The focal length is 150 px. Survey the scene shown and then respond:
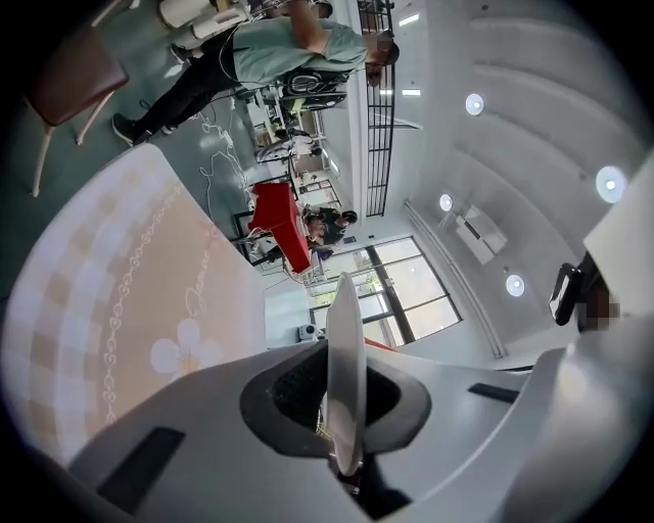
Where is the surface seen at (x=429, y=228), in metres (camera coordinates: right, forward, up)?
(3.414, 4.719, 1.224)

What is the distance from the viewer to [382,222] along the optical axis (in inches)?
224.92

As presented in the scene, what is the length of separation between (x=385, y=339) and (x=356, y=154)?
5166 millimetres

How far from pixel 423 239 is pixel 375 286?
257.9cm

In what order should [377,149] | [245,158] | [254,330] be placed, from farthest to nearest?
[377,149] > [245,158] > [254,330]

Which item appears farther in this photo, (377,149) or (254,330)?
(377,149)

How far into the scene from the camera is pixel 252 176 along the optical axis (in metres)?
2.474

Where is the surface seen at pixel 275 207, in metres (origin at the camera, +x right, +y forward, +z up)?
(-0.486, 1.287, 0.498)

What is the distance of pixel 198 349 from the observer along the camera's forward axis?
9.34 inches

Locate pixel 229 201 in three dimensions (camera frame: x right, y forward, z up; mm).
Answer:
(-1189, 1568, 735)

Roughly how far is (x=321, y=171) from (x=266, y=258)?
6970 mm

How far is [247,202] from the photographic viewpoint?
210.2cm

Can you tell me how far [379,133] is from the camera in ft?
11.506

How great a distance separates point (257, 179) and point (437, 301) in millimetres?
5660

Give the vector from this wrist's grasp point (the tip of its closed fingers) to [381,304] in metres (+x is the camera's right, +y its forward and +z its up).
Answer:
(1.490, 4.197, -1.146)

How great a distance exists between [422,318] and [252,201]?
4910 millimetres

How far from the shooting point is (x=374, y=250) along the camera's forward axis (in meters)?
5.269

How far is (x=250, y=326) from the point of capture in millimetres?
459

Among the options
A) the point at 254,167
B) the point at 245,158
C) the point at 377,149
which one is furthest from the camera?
the point at 377,149

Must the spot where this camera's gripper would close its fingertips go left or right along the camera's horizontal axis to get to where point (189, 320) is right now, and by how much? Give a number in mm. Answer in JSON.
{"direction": "left", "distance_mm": 295}

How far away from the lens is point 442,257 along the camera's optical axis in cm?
430.2

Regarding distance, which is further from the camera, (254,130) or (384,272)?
(384,272)

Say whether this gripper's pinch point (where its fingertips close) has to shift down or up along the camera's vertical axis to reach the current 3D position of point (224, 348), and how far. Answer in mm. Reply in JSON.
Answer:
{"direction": "down", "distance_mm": 158}

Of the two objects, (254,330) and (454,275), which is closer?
(254,330)

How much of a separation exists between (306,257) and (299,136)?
2929 millimetres

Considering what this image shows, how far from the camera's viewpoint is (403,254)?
201.14 inches

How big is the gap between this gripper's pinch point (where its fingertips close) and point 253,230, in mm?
1256
